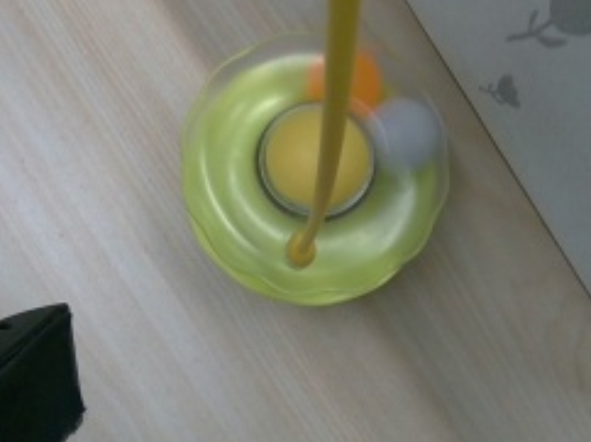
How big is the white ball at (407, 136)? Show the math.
Physical span: about 2.3 cm
Opposite edges: (399, 98), (414, 167)
Span in the image = sqrt((414 - 399)^2 + (167 - 98)^2) = 71 px
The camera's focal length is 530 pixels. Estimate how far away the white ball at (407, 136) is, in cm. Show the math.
Depth = focal length * physical span / span in the image = 530 * 2.3 / 71 = 17.2 cm
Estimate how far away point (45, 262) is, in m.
0.22
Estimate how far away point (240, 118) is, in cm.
16.1
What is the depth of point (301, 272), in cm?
16.8
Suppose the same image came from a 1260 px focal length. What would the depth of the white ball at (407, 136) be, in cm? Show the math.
Depth = focal length * physical span / span in the image = 1260 * 2.3 / 71 = 40.8 cm
